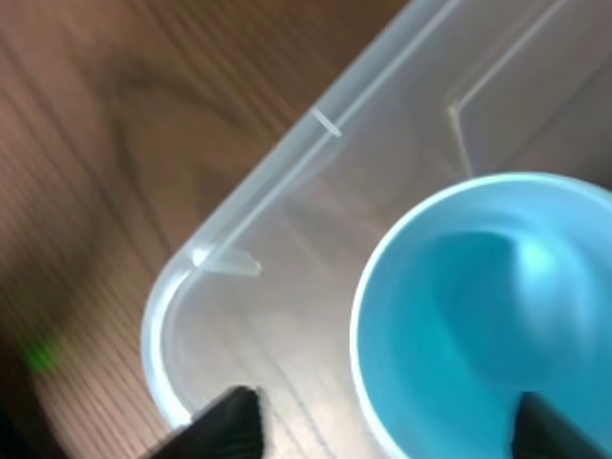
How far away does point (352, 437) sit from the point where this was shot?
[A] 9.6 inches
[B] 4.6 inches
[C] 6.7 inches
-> [A]
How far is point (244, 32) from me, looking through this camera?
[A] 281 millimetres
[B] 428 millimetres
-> [A]
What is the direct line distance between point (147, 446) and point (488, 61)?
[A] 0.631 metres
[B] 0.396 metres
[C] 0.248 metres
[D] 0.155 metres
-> [C]
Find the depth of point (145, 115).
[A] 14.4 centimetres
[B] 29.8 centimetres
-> [B]
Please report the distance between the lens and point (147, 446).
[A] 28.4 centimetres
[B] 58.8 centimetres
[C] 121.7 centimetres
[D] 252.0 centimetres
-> [A]
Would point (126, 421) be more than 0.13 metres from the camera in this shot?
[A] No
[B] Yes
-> [B]
